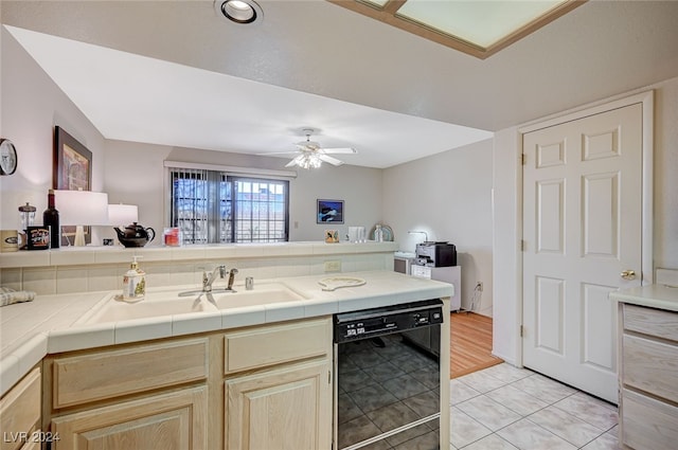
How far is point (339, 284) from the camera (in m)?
1.764
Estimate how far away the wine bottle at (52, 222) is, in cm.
158.0
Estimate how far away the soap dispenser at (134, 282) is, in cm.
141.4
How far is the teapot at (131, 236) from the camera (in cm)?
159.4
